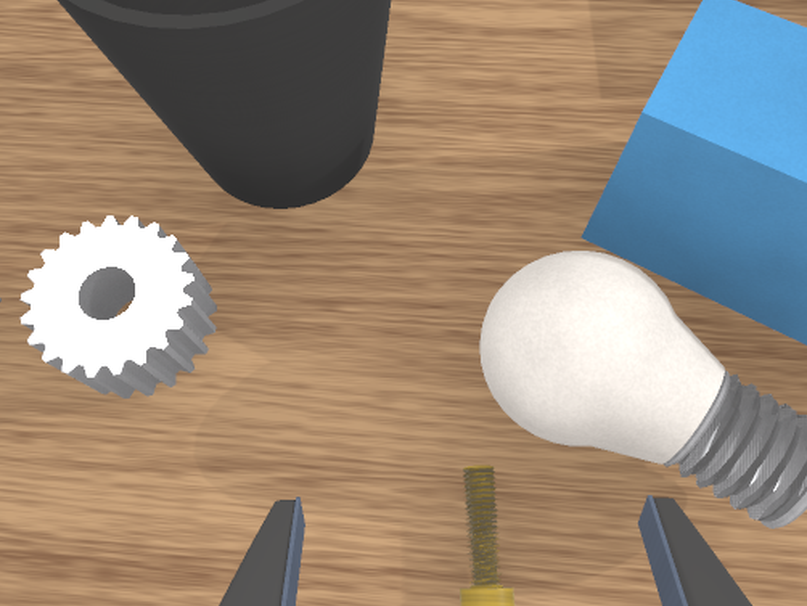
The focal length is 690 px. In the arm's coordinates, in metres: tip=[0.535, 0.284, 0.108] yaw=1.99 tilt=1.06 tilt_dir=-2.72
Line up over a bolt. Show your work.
Bolt: at (484, 571)
Where the gripper would land if lowered straight down: (454, 529)
Gap right in the image ~ 0.006 m
Gap up in the image ~ -0.009 m
Image right, in the arm's axes = (cos(yaw), sin(yaw)) = (cos(1.99), sin(1.99)) = (-0.407, 0.913)
Image up, in the arm's axes = (-sin(yaw), cos(yaw)) = (-0.913, -0.407)
Move = gap right * image right + gap up * image up = 0.006 * (-0.407, 0.913) + (-0.009) * (-0.913, -0.407) = (0.006, 0.009) m
Goal = tip + move = (0.535, 0.284) + (0.006, 0.009) = (0.541, 0.293) m
Distance to move = sqrt(0.006**2 + 0.009**2) = 0.011 m
Lined up already (within 0.02 m)? 0.011 < 0.02, so yes
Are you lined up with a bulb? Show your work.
Bulb: at (643, 386)
Where the gripper would land if lowered straight down: (454, 529)
Gap right in the image ~ 0.038 m
Gap up in the image ~ 0.026 m
Image right, in the arm's axes = (cos(yaw), sin(yaw)) = (cos(1.99), sin(1.99)) = (-0.407, 0.913)
Image up, in the arm's axes = (-sin(yaw), cos(yaw)) = (-0.913, -0.407)
Move = gap right * image right + gap up * image up = 0.038 * (-0.407, 0.913) + 0.026 * (-0.913, -0.407) = (-0.039, 0.024) m
Goal = tip + move = (0.535, 0.284) + (-0.039, 0.024) = (0.496, 0.308) m
Distance to move = sqrt((-0.039)**2 + 0.024**2) = 0.046 m
Lined up (within 0.02 m)? 0.046 >= 0.02, so no
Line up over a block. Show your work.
Block: at (775, 184)
Where the gripper would land if lowered straight down: (454, 529)
Gap right in the image ~ 0.065 m
Gap up in the image ~ 0.064 m
Image right, in the arm's axes = (cos(yaw), sin(yaw)) = (cos(1.99), sin(1.99)) = (-0.407, 0.913)
Image up, in the arm's axes = (-sin(yaw), cos(yaw)) = (-0.913, -0.407)
Move = gap right * image right + gap up * image up = 0.065 * (-0.407, 0.913) + 0.064 * (-0.913, -0.407) = (-0.085, 0.033) m
Goal = tip + move = (0.535, 0.284) + (-0.085, 0.033) = (0.450, 0.317) m
Distance to move = sqrt((-0.085)**2 + 0.033**2) = 0.091 m
Lined up already (within 0.02 m)? 0.091 >= 0.02, so no
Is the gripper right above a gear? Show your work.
Gear: at (103, 293)
Where the gripper would land if lowered straight down: (454, 529)
Gap right in the image ~ -0.091 m
Gap up in the image ~ 0.060 m
Image right, in the arm's axes = (cos(yaw), sin(yaw)) = (cos(1.99), sin(1.99)) = (-0.407, 0.913)
Image up, in the arm's axes = (-sin(yaw), cos(yaw)) = (-0.913, -0.407)
Move = gap right * image right + gap up * image up = -0.091 * (-0.407, 0.913) + 0.060 * (-0.913, -0.407) = (-0.018, -0.108) m
Goal = tip + move = (0.535, 0.284) + (-0.018, -0.108) = (0.517, 0.176) m
Distance to move = sqrt((-0.018)**2 + (-0.108)**2) = 0.109 m
Lined up (within 0.02 m)? 0.109 >= 0.02, so no
